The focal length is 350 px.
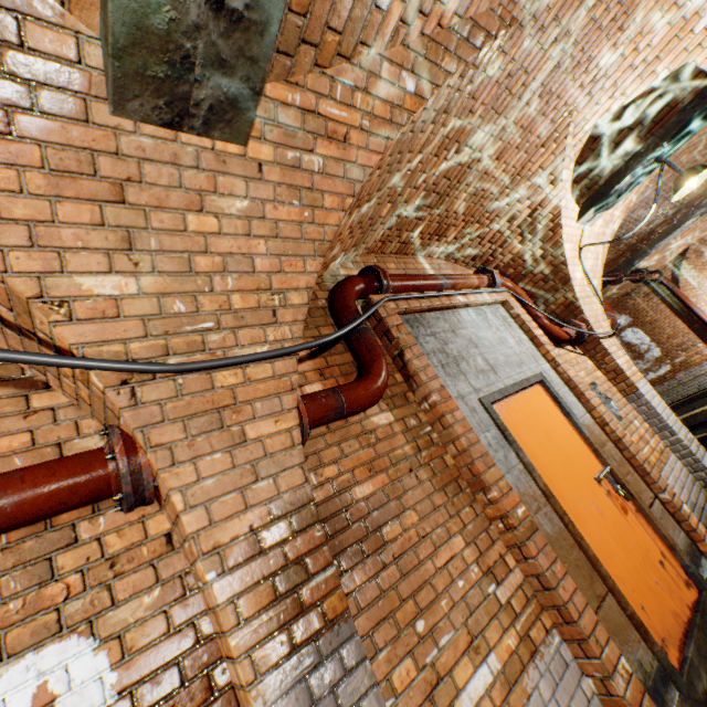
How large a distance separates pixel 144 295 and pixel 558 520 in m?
3.10

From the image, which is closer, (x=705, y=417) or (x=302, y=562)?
(x=302, y=562)

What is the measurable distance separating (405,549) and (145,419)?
158cm

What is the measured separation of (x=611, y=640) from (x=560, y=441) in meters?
1.55

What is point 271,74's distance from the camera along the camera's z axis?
1.67 m

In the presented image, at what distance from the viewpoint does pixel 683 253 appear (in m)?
11.0

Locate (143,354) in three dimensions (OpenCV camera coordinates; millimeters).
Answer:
(-895, 2, 1504)

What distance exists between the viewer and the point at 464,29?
7.19ft

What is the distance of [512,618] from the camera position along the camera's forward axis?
83.7 inches

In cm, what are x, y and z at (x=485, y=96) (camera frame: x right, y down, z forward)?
(104, -202, 278)

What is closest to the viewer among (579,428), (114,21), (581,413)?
(114,21)

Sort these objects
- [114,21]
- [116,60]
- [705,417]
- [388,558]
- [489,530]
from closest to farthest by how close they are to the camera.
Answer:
1. [114,21]
2. [116,60]
3. [388,558]
4. [489,530]
5. [705,417]

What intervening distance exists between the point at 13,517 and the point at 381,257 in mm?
3448

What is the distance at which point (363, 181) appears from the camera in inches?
88.3

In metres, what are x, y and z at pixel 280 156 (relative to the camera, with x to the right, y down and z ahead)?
(-0.39, -1.03, 1.85)

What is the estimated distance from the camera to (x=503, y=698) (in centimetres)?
184

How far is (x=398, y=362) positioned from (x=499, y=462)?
110 centimetres

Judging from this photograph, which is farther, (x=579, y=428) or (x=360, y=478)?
(x=579, y=428)

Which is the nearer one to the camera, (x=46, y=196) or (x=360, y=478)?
(x=46, y=196)

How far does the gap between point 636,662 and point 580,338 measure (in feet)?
11.8

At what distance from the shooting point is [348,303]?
2.83 m

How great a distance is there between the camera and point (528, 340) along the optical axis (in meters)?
4.21

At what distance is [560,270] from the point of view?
466cm
